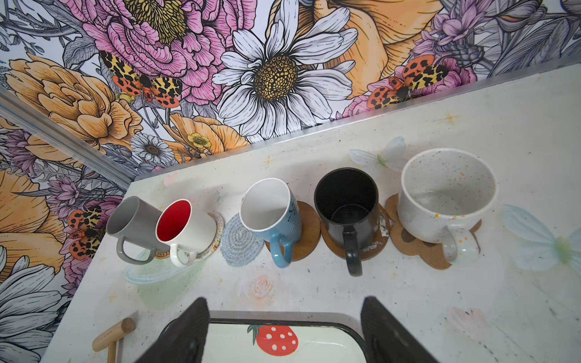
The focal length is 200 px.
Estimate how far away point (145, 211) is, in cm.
40.7
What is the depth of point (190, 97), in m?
0.481
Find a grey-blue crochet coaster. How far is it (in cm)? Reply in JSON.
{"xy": [241, 245], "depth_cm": 40.5}
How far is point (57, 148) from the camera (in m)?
0.580
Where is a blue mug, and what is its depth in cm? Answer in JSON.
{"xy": [267, 207], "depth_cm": 34.3}
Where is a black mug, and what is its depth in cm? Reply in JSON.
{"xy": [346, 192], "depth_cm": 32.1}
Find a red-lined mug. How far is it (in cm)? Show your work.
Position in the image: (194, 235)
Edge pixels: (161, 215), (204, 249)
Apparent size = sqrt((204 - 161)**2 + (249 - 215)**2) = 55 px
Physical size ~ 10.9 cm
Depth = focal length * physical size / apparent size = 200 * 10.9 / 55 = 39.6 cm
